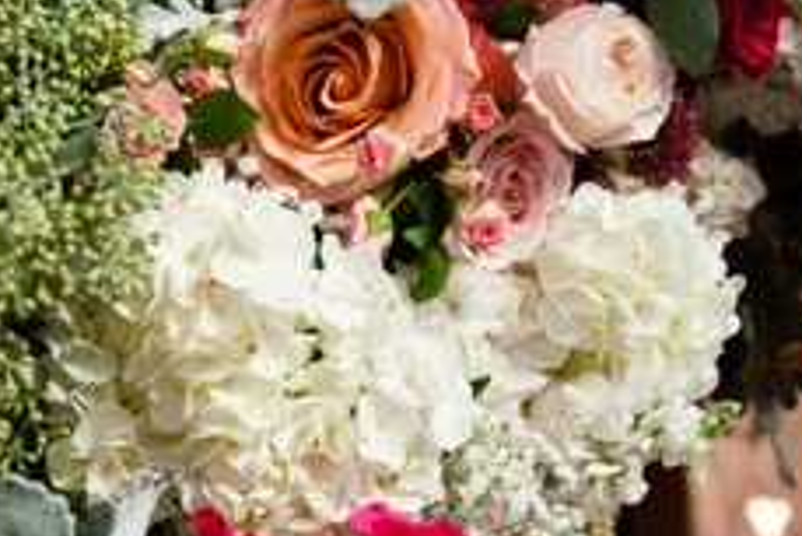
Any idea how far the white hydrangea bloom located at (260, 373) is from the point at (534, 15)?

Just about 210 mm.

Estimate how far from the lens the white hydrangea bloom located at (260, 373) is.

About 1036 mm from the camera.

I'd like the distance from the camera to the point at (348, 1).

I'd estimate 1100 mm.

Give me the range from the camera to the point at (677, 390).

Depth: 1137 mm.

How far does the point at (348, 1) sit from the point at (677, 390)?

About 184 mm.

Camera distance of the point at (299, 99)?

It's 1109 mm away.

